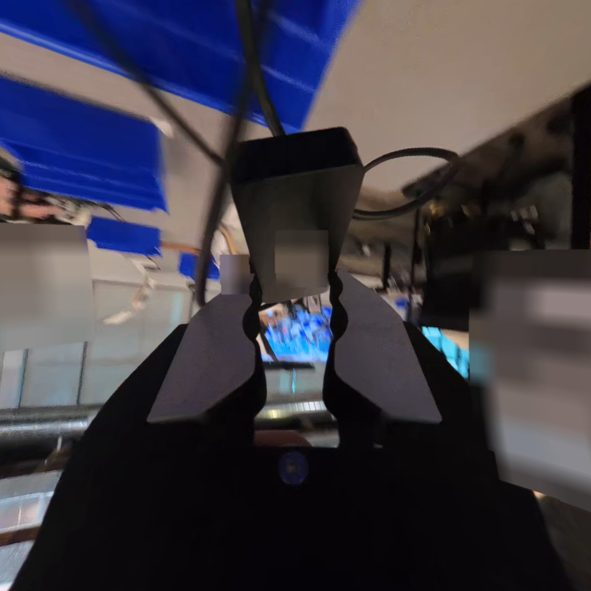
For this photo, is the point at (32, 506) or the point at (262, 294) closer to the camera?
point at (262, 294)
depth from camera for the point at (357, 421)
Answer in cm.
6.6
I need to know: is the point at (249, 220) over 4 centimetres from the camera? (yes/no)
Yes
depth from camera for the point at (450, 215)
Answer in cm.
204.1
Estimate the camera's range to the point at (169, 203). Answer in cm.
82.4
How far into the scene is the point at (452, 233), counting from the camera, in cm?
151.5
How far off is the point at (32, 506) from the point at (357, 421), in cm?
357.5
